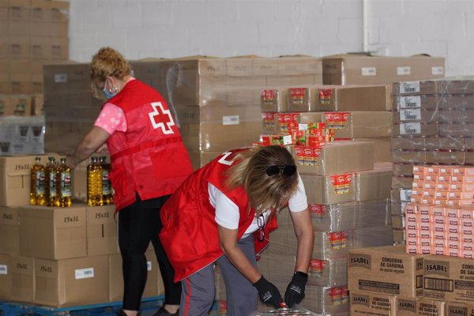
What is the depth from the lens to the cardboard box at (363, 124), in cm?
559.4
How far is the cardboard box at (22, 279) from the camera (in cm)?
604.7
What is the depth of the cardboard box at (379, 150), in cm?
576.2
